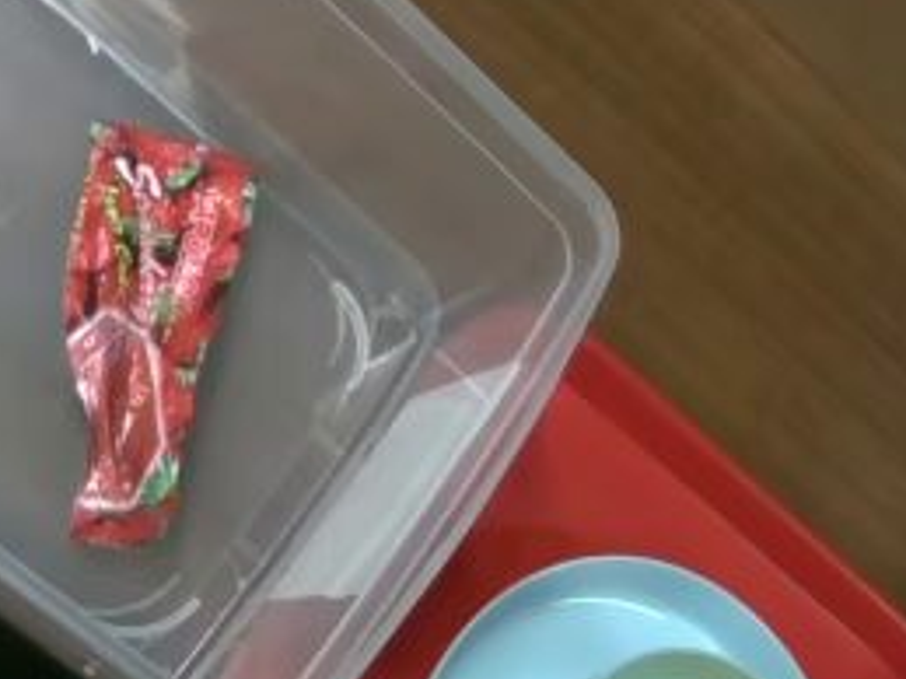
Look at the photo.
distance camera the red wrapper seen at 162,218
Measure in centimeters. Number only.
35.8

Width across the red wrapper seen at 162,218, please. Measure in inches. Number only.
1.6

